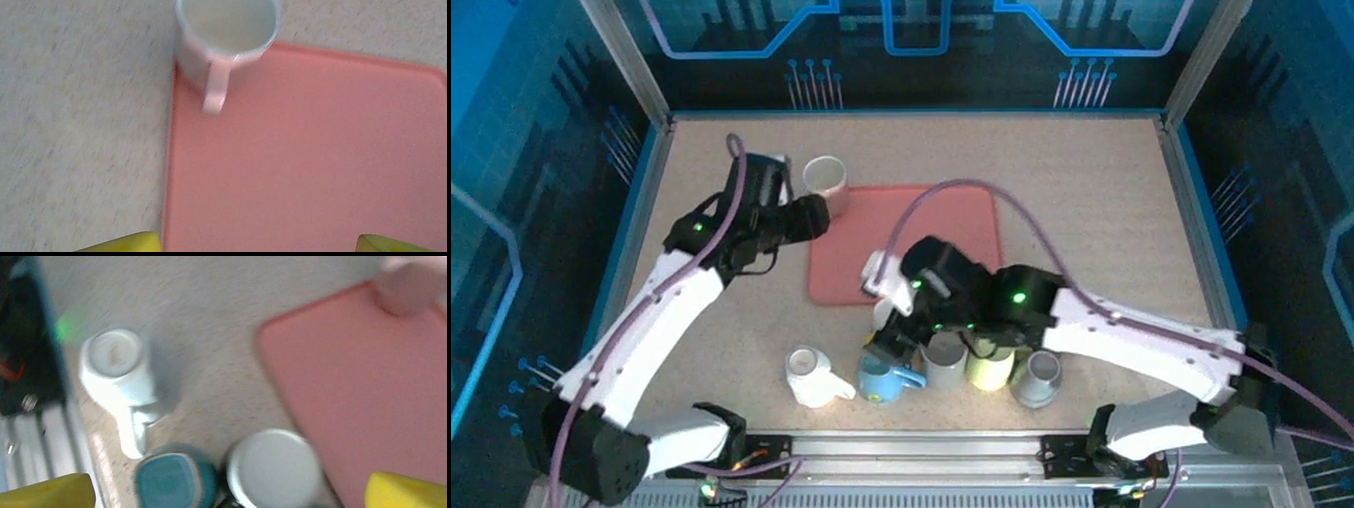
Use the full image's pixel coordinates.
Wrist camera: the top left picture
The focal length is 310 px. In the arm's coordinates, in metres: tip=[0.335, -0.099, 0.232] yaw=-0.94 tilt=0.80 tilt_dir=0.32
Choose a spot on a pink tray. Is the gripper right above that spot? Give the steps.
Pink tray: at (316, 177)
Going straight down, the gripper lands at: (189, 233)
Error right in the image ≈ 0.135 m
Error up in the image ≈ 0.060 m
Image right, in the arm's axes = (cos(yaw), sin(yaw)) = (cos(-0.94), sin(-0.94)) = (0.590, -0.808)
Image up, in the arm's axes = (-sin(yaw), cos(yaw)) = (0.808, 0.590)
Move = error right × image right + error up × image up = 0.135 × (0.590, -0.808) + 0.060 × (0.808, 0.590) = (0.128, -0.074) m
New position = tip + move = (0.335, -0.099) + (0.128, -0.074) = (0.463, -0.173) m
Distance to move = √(0.128² + (-0.074)²) = 0.148 m
Lined up (within 0.02 m)? 0.148 ≥ 0.02, so no
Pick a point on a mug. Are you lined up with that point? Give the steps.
Mug: at (229, 22)
Going straight down, the gripper lands at: (189, 233)
Error right in the image ≈ 0.014 m
Error up in the image ≈ 0.173 m
Image right, in the arm's axes = (cos(yaw), sin(yaw)) = (cos(-0.94), sin(-0.94)) = (0.590, -0.808)
Image up, in the arm's axes = (-sin(yaw), cos(yaw)) = (0.808, 0.590)
Move = error right × image right + error up × image up = 0.014 × (0.590, -0.808) + 0.173 × (0.808, 0.590) = (0.148, 0.091) m
New position = tip + move = (0.335, -0.099) + (0.148, 0.091) = (0.483, -0.008) m
Distance to move = √(0.148² + 0.091²) = 0.174 m
Lined up (within 0.02 m)? 0.174 ≥ 0.02, so no
